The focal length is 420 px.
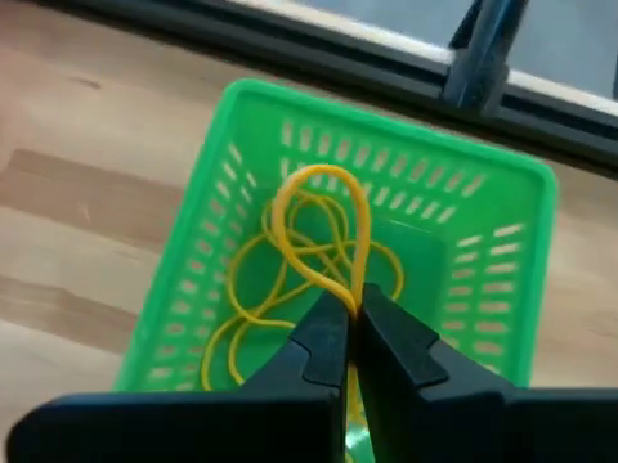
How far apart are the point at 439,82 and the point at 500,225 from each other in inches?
2.93

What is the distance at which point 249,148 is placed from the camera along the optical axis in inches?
6.00

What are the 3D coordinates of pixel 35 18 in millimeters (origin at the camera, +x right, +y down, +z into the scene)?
(-132, -103, 201)

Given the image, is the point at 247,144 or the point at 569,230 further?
the point at 569,230

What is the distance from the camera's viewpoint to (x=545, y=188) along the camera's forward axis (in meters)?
0.134

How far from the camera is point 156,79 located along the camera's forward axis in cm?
19.8

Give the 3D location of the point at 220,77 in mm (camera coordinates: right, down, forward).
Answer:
(-42, -73, 200)

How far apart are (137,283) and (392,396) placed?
13.8 centimetres

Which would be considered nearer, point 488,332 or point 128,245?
point 488,332

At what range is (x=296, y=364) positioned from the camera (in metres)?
0.064

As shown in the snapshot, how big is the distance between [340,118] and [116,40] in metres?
0.133

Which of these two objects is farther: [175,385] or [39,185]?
[39,185]

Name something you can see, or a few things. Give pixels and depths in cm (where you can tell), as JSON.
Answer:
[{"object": "green basket", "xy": [281, 109], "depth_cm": 13.7}, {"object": "yellow rubber band", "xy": [321, 225]}]

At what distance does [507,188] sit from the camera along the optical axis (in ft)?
0.472

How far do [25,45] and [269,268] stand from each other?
15.8 centimetres

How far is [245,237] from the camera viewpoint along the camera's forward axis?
0.177m

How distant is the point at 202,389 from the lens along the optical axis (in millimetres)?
163

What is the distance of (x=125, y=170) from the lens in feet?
0.614
